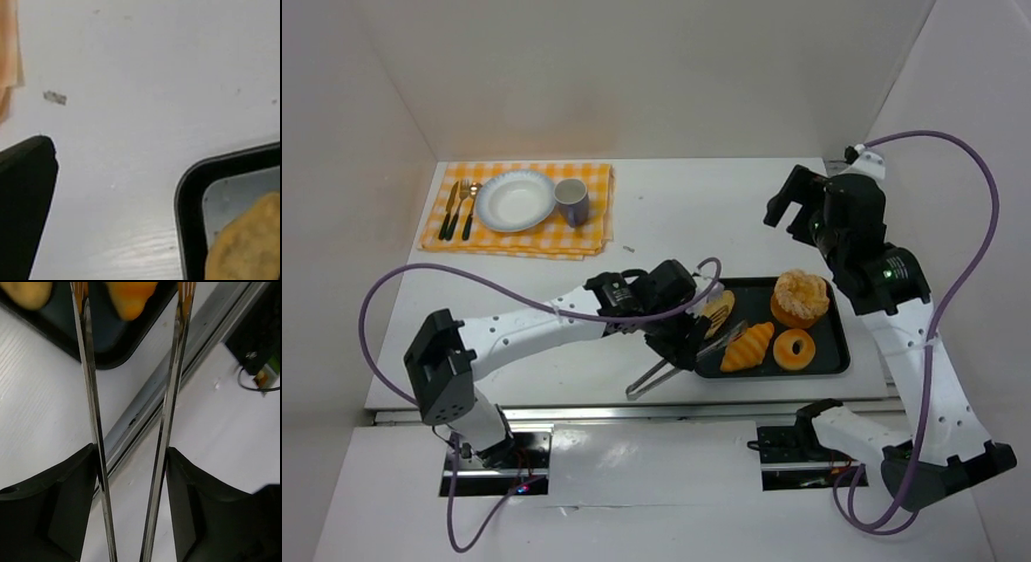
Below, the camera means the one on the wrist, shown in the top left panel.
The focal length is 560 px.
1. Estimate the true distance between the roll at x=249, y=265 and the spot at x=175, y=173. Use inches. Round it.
5in
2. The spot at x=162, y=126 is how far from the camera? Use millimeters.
543mm
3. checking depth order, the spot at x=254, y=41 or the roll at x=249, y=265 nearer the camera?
the roll at x=249, y=265
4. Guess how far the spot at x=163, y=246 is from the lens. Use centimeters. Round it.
52cm
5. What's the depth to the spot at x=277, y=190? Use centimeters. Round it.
48cm
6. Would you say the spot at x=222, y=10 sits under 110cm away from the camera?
yes
